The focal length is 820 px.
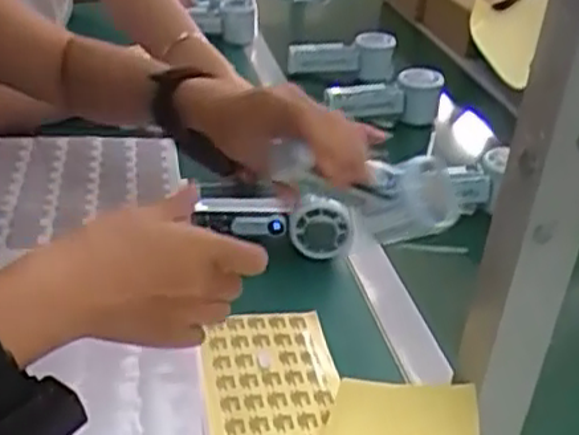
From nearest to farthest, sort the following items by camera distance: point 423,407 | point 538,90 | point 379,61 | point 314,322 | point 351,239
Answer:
point 538,90 → point 423,407 → point 314,322 → point 351,239 → point 379,61

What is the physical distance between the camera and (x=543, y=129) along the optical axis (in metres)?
0.43

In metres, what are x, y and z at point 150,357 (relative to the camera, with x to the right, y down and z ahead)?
(-0.097, 0.097, 0.566)

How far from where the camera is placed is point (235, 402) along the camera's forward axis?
0.58 metres

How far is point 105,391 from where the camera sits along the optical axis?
1.858ft

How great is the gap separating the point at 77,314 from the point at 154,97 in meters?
0.28

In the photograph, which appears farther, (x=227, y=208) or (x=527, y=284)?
(x=227, y=208)

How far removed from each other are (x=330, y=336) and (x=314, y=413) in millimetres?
244

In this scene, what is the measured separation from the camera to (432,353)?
774mm

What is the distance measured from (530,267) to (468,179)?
42.7cm

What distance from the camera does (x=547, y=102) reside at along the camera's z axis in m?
0.43

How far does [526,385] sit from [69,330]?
29.0cm

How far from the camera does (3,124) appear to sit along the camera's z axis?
2.870 ft

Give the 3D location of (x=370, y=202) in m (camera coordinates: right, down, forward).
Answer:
(0.062, -0.012, 0.628)

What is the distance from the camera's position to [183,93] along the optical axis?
2.208 ft

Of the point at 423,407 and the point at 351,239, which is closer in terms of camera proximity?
the point at 423,407

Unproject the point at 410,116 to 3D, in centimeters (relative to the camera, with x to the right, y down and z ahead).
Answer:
(15.7, -13.2, 107.0)

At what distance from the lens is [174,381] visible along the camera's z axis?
574 millimetres

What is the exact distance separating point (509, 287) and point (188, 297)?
0.19 metres

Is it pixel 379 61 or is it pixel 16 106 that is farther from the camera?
pixel 379 61

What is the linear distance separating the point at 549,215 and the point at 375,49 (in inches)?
31.81

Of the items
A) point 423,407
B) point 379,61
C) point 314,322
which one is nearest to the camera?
point 423,407

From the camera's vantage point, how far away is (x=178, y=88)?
664mm
